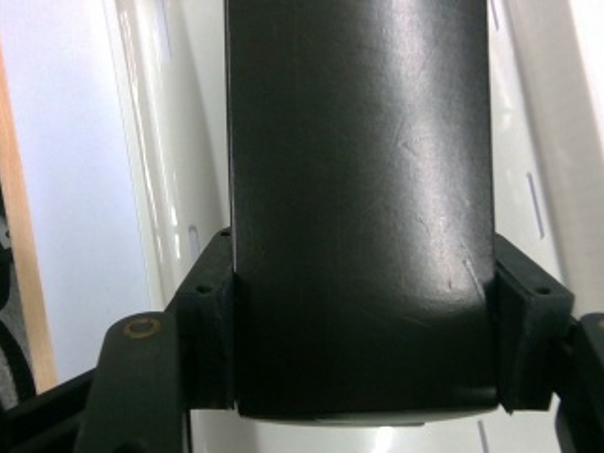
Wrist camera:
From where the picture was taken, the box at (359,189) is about 8 centimeters away.
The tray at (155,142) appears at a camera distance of 20 centimeters.
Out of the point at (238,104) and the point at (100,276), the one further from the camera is the point at (100,276).
